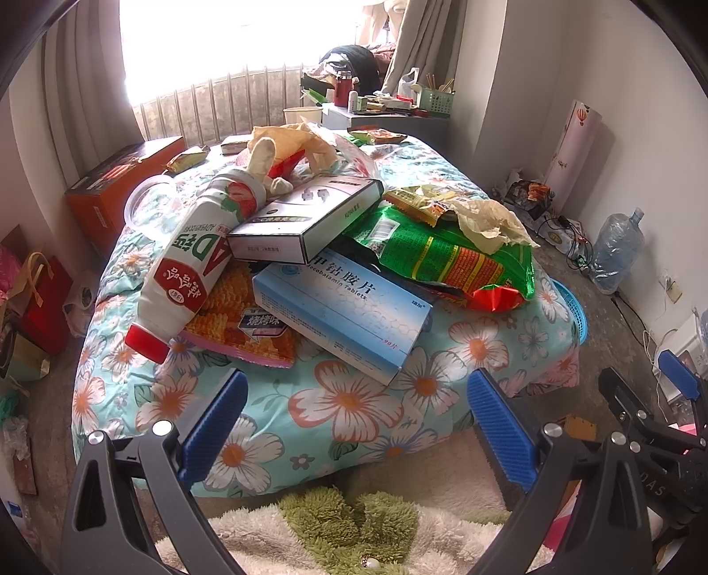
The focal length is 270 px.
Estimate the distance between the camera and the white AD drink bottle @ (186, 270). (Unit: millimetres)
195 millimeters
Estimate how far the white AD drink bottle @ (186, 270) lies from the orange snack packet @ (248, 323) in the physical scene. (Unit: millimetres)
72 millimeters
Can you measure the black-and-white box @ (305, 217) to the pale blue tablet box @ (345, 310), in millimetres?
87 millimeters
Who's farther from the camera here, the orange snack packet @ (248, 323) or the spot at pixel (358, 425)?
the orange snack packet @ (248, 323)
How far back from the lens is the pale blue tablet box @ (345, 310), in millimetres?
212 millimeters
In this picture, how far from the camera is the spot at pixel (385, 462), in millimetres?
200 millimeters
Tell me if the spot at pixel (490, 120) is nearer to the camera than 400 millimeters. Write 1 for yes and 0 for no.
0
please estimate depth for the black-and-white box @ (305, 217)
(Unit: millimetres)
224 millimeters
